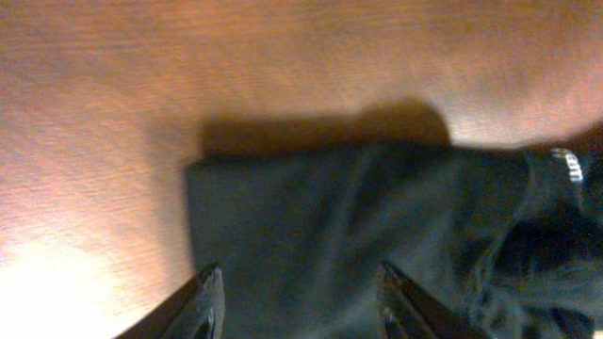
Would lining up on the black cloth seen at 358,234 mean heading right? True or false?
true

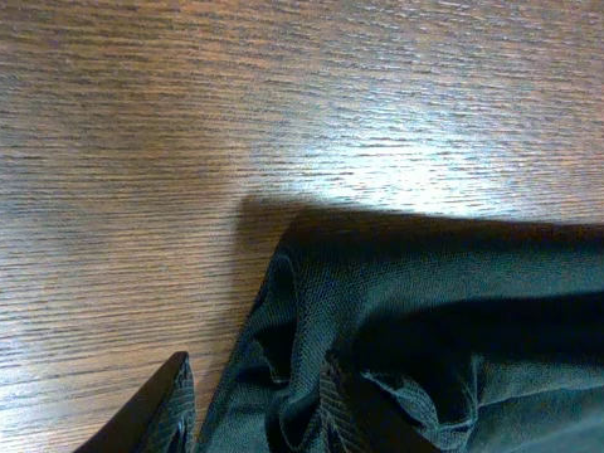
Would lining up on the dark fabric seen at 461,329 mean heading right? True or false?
true

